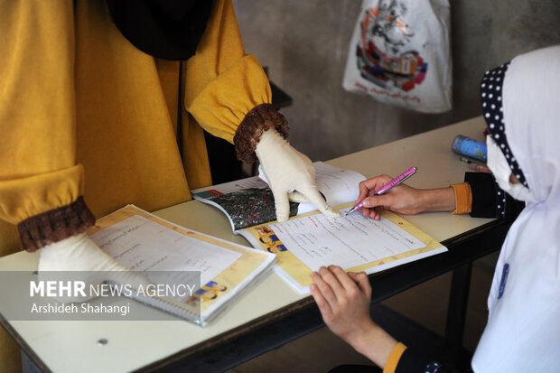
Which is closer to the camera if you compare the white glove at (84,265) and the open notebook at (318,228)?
The white glove.
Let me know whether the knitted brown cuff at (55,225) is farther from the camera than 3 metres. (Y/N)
N.
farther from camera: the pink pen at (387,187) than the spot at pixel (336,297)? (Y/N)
Y.
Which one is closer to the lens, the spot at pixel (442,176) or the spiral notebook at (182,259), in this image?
The spiral notebook at (182,259).
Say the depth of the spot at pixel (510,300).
1.18 metres.
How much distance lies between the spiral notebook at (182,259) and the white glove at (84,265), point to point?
0.14 metres.
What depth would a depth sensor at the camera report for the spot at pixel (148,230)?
1.32 metres.
